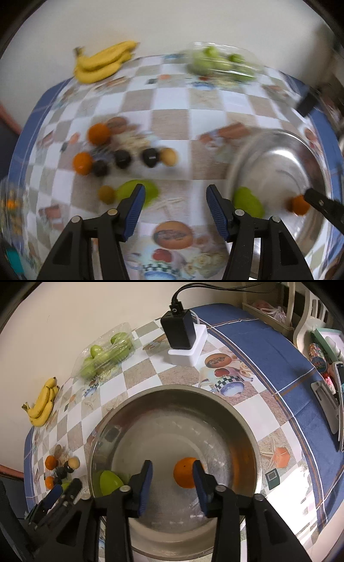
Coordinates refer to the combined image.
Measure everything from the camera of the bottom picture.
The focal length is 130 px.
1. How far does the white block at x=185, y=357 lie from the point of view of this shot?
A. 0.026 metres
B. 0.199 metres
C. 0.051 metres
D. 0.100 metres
B. 0.199 metres
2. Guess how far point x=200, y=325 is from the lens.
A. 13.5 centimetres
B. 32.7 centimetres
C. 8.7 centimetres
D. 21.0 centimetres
D. 21.0 centimetres
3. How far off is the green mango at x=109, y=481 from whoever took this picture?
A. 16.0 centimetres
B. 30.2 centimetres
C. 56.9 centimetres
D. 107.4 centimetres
A. 16.0 centimetres
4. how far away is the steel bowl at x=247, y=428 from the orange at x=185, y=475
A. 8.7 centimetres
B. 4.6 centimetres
A. 8.7 centimetres
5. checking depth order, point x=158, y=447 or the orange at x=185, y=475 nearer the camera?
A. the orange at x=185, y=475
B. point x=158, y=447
A. the orange at x=185, y=475
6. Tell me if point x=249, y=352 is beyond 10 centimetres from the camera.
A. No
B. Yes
B. Yes
